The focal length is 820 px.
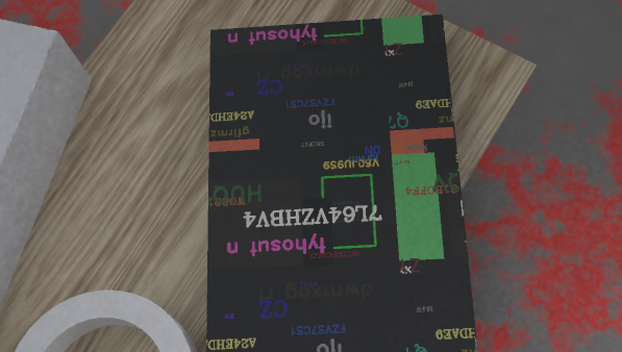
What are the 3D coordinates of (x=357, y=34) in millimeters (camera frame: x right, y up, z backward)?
(29, 88, -513)

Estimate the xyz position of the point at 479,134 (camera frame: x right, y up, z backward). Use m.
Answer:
(0.105, 0.026, -0.513)

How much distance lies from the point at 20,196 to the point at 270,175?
15.0cm

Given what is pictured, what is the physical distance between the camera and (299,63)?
50.9 cm

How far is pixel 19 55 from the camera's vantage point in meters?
0.483

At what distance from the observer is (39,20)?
0.567 metres

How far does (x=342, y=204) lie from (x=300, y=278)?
49 mm

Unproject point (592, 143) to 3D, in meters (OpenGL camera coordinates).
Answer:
(0.173, 0.020, -0.506)

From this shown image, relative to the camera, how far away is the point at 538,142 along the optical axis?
509 millimetres

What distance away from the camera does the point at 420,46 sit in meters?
0.507

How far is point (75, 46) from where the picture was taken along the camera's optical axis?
55.8 cm

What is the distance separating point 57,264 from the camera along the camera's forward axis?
0.504 meters

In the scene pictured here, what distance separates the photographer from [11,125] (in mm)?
467

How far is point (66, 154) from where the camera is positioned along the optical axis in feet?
1.737

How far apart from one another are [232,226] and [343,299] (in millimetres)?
77
